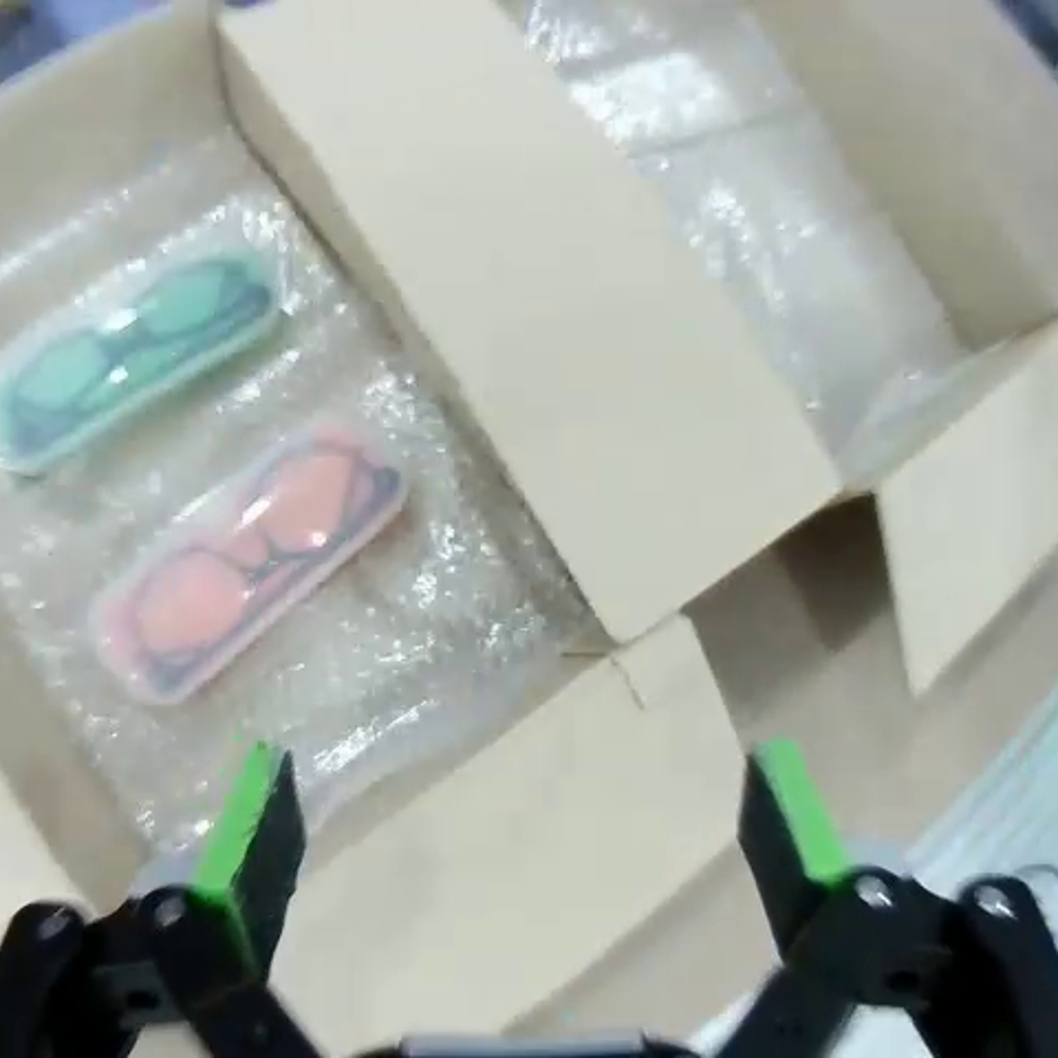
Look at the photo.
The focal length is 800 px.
In the real world, how wide is the pink case at pixel (265, 534)?
Answer: 7.0 centimetres.
How far from the camera would you say the mint green case at pixel (65, 391) is?
Answer: 36.8 centimetres.
Report the depth value at the pink case at pixel (265, 534).
Answer: 37.8 centimetres.
How far does the pink case at pixel (265, 534) extend at its longest?
Answer: 16.9 centimetres.
